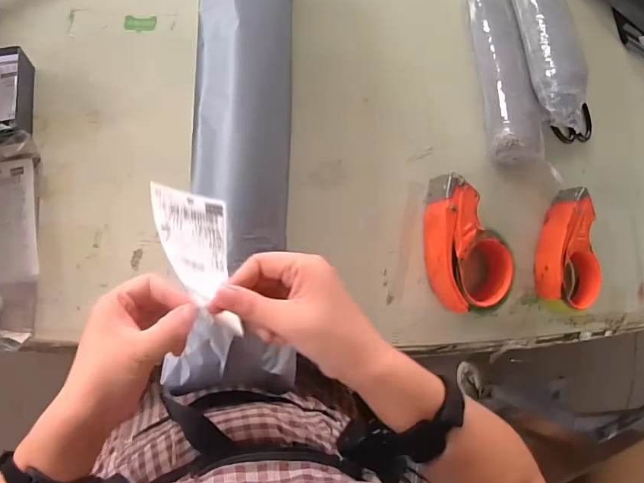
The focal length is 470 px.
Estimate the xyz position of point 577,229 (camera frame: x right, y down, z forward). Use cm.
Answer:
(35.8, -1.5, 57.5)

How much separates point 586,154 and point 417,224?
14.80 inches

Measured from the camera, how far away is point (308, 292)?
32.4 centimetres

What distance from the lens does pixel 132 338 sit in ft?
0.939

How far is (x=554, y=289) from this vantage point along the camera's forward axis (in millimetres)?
580

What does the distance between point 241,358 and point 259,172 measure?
18.2 centimetres

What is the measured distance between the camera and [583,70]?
20.18 inches

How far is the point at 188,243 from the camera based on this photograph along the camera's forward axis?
0.378 m

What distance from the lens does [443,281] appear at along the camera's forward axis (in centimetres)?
52.6

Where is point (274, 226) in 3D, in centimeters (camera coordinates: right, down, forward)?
(-4.8, -1.4, 46.9)

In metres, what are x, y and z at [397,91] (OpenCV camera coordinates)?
(0.105, -0.188, 0.578)

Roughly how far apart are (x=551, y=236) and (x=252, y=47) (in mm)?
448

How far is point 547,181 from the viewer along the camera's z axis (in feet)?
2.084

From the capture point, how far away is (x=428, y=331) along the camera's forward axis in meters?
0.563

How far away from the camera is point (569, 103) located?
508mm
